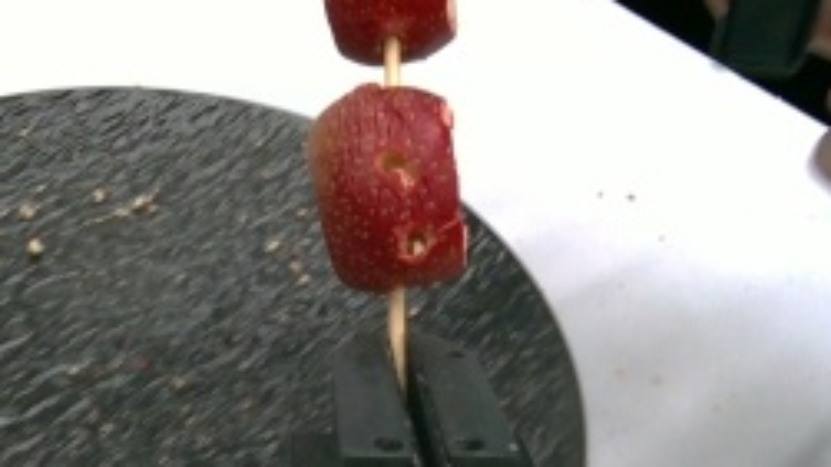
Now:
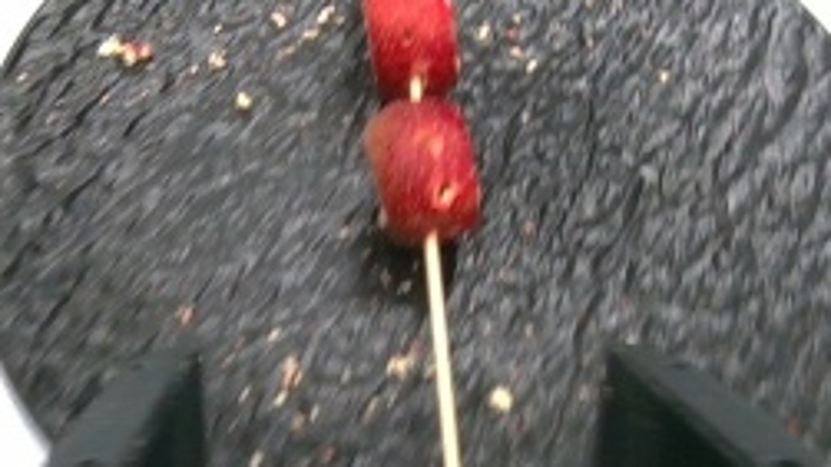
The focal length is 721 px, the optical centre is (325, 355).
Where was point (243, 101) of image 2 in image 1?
[34, 246]
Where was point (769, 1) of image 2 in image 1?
[509, 273]
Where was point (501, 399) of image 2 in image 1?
out of view
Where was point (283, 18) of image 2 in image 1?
[101, 195]
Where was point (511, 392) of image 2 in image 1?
out of view
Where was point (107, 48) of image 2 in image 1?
out of view
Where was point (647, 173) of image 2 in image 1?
hidden
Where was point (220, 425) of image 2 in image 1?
out of view
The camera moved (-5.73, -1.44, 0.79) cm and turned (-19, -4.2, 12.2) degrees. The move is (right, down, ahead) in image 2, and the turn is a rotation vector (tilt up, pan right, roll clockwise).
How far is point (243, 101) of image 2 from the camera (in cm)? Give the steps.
In image 1: (34, 246)
Lens distortion: small
Corrected for the turn = (34, 246) rotated by (19, 4.2, -12.2) degrees = (25, 54)
Disparity in x = 25 - 243 = -218 px
Pixels from centre = 25 - 325 = -300 px
Depth = (focal length * move right - pixels from centre * move ahead) / disparity = (721 * (-5.73) - (-300) * 0.79) / (-218) = (-4131.33 - (-237)) / (-218) = -3894.33 / (-218) = 17.9 cm
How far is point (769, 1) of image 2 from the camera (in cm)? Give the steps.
In image 1: (509, 273)
Lens distortion: small
Corrected for the turn = (509, 273) rotated by (19, 4.2, -12.2) degrees = (538, -43)
Disparity in x = 538 - 769 = -231 px
Pixels from centre = 538 - 325 = 213 px
Depth = (focal length * move right - pixels from centre * move ahead) / disparity = (721 * (-5.73) - 213 * 0.79) / (-231) = (-4131.33 - 168.27) / (-231) = -4299.6 / (-231) = 18.6 cm
